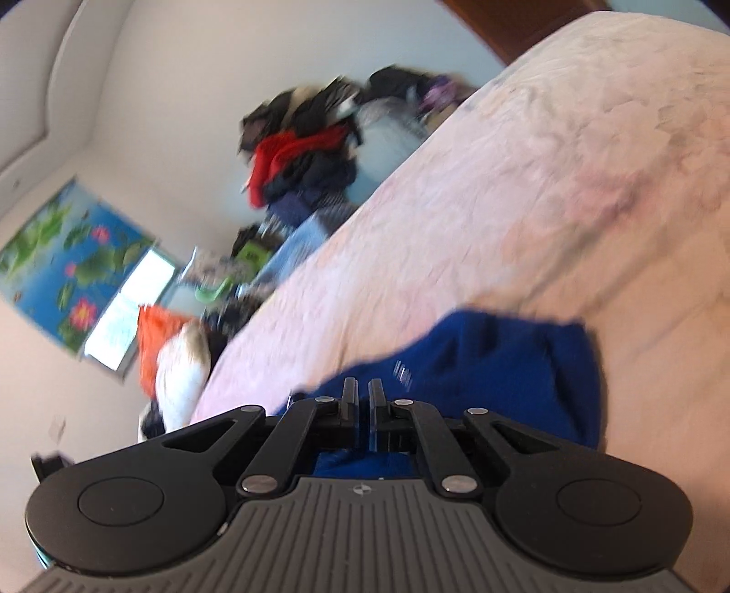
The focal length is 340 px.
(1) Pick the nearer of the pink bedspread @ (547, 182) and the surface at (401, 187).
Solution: the pink bedspread @ (547, 182)
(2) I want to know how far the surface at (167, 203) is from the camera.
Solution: 2.7 meters
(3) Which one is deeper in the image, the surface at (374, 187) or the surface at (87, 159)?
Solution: the surface at (87, 159)
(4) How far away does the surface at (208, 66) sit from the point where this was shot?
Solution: 1.8 meters
